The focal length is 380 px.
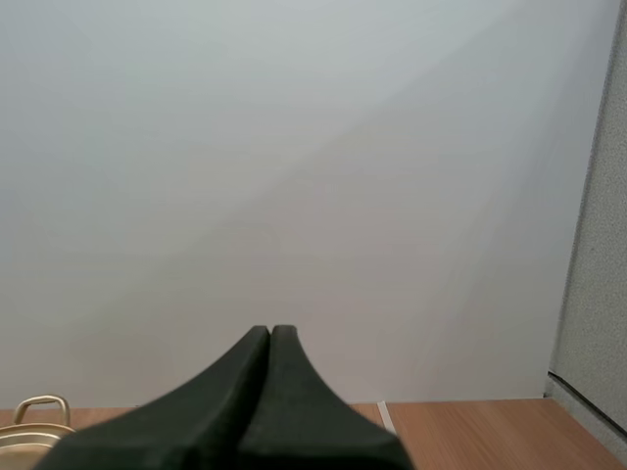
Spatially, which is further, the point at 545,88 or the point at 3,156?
the point at 545,88

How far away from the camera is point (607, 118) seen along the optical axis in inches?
18.99

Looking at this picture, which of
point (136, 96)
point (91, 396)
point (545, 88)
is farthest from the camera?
point (91, 396)

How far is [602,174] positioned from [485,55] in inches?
8.76

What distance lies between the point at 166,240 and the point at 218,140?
143 mm

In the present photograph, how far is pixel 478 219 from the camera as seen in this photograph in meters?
0.508

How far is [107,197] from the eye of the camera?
1.512 feet

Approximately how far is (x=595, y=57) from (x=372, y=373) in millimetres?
507

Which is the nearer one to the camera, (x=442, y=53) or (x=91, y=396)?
(x=442, y=53)

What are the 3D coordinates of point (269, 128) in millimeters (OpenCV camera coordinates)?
(-55, -133, 457)

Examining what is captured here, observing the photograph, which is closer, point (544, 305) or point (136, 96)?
point (136, 96)

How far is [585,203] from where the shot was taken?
1.694 feet

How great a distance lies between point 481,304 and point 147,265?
0.458 m

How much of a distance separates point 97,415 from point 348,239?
416 millimetres

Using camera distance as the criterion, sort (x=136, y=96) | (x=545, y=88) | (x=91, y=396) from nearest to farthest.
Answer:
(x=136, y=96) < (x=545, y=88) < (x=91, y=396)

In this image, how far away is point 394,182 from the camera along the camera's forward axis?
485mm

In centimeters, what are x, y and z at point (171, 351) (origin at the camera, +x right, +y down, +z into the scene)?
(-19.6, 15.3, 51.5)

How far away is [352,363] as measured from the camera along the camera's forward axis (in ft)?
1.777

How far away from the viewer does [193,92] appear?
44.0cm

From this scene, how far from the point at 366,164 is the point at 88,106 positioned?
0.334 meters

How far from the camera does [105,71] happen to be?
0.427 meters

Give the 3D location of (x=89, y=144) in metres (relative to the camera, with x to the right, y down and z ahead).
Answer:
(-0.267, -0.112, 0.445)

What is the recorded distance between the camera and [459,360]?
0.556 metres
